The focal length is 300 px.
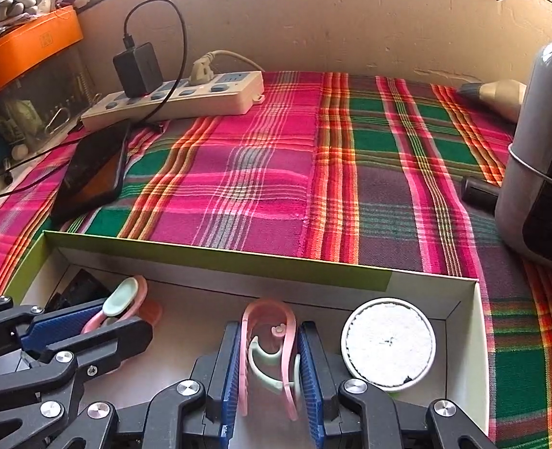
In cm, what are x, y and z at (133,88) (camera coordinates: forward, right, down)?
(31.7, -17.6, -17.6)

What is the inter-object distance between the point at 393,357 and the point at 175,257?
0.101 meters

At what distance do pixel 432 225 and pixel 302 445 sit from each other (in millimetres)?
142

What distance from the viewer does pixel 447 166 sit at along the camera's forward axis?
0.207 m

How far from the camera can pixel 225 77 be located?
12.37 inches

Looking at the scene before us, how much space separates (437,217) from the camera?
16.8 cm

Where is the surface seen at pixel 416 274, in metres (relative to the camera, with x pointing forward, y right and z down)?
(0.102, 0.053, 0.018)

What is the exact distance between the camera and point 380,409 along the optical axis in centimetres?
6.3

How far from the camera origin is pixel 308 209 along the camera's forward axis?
183 mm

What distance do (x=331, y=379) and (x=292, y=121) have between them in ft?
0.784

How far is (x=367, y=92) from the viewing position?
31.1 centimetres

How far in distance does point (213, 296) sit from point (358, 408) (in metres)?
0.096

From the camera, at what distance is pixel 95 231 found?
19.4 cm

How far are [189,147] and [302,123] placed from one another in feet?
0.344

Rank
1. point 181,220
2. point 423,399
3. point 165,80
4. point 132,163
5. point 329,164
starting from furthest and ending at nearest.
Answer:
point 165,80 → point 132,163 → point 329,164 → point 181,220 → point 423,399

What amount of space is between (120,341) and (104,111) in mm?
336

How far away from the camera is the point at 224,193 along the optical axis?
0.202m

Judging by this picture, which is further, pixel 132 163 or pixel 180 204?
pixel 132 163

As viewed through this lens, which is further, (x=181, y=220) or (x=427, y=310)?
(x=181, y=220)

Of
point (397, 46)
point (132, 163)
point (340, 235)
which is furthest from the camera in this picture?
point (397, 46)

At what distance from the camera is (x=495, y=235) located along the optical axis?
153mm

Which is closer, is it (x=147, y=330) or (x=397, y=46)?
(x=147, y=330)

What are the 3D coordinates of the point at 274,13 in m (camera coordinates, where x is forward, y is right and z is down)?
(0.347, 0.000, -0.303)
